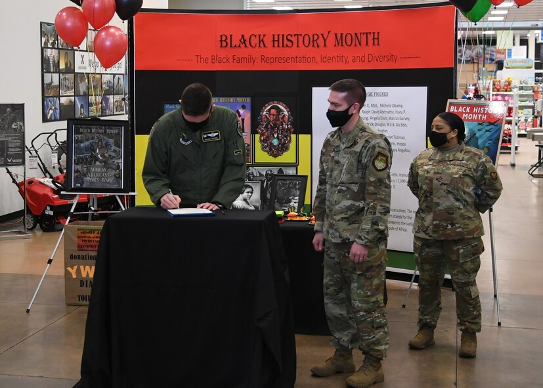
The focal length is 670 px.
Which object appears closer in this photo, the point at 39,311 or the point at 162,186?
the point at 162,186

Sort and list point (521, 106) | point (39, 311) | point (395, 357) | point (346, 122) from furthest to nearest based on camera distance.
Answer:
point (521, 106) → point (39, 311) → point (395, 357) → point (346, 122)

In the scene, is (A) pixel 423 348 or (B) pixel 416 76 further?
(B) pixel 416 76

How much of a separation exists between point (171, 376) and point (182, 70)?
2987 millimetres

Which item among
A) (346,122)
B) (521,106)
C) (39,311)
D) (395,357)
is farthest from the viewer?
(521,106)

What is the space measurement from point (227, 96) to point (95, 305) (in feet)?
8.92

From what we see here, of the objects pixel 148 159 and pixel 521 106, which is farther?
pixel 521 106

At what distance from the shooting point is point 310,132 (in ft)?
18.1

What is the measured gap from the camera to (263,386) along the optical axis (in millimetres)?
3248

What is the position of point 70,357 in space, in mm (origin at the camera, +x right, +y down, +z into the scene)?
(-1249, 1016, 4141)

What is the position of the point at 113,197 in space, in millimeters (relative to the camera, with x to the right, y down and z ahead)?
(-2143, 53, 9023)

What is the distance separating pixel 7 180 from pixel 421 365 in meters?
6.62

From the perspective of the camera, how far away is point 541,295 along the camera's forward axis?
224 inches

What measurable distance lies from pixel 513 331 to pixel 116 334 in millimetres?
2832

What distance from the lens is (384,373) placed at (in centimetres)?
388

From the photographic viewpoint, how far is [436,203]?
13.4ft

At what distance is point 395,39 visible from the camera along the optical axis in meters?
5.36

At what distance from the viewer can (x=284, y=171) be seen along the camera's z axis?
5555 millimetres

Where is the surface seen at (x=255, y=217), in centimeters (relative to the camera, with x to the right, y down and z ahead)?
(-8, 11, 323)

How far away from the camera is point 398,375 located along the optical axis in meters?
3.84

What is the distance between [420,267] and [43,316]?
9.18ft

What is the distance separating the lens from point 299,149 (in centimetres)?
555

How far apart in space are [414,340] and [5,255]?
464 cm
